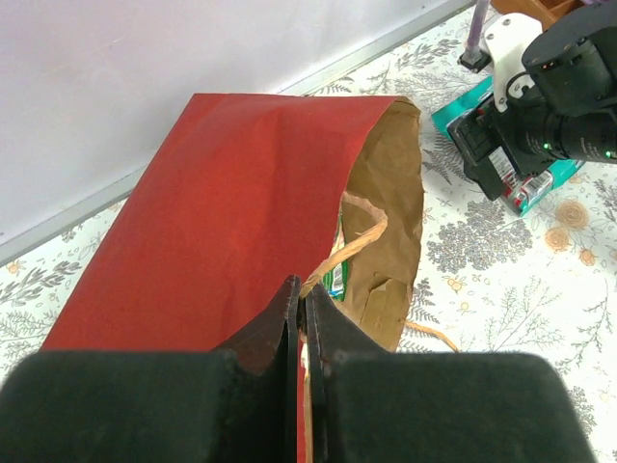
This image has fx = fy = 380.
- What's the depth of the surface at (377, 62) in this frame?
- 54.6 cm, roughly.
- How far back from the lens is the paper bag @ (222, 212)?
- Estimated at 26.0 cm.
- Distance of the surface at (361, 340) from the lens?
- Depth: 8.5 cm.
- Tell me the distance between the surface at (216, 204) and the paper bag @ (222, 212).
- Best guess: 0.9 cm.
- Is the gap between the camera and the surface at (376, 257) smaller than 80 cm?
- yes
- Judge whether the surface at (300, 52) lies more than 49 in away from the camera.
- no
